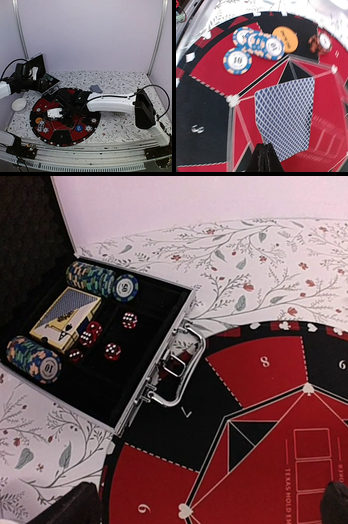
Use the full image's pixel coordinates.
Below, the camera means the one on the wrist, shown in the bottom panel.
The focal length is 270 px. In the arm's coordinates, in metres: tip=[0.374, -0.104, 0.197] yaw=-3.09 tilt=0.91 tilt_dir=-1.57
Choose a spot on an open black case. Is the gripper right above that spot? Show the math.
Open black case: pixel (5, 264)
Where the gripper would land: (200, 494)
Offset right in the image ≈ -0.246 m
Offset up in the image ≈ 0.225 m
Image right, in the arm's axes = (cos(yaw), sin(yaw)) = (cos(-3.09), sin(-3.09)) = (-0.999, -0.052)
Image up, in the arm's axes = (-sin(yaw), cos(yaw)) = (0.052, -0.999)
Move = offset right × image right + offset up × image up = -0.246 × (-0.999, -0.052) + 0.225 × (0.052, -0.999) = (0.257, -0.212) m
Goal = tip + move = (0.374, -0.104) + (0.257, -0.212) = (0.631, -0.316) m
Length of the move = √(0.257² + (-0.212)²) = 0.333 m
Lined up (within 0.02 m)? 0.333 ≥ 0.02, so no
